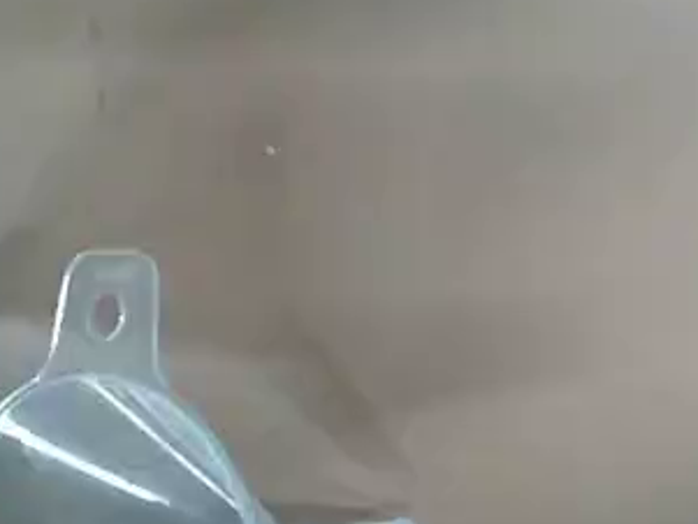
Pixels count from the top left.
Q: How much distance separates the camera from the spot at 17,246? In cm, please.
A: 19.0 cm
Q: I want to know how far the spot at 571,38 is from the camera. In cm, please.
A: 20.5 cm
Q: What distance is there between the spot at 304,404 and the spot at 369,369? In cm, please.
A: 2.0 cm
